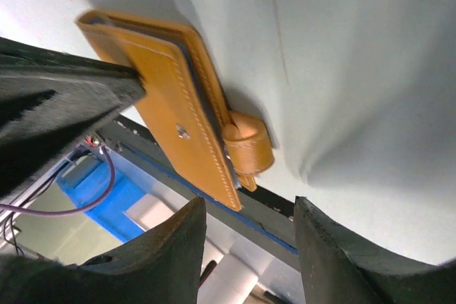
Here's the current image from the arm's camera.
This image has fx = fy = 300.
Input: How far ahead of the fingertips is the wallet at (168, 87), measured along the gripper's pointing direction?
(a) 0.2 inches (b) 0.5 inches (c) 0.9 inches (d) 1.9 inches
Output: c
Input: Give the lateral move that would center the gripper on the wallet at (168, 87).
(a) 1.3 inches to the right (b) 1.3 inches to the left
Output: b
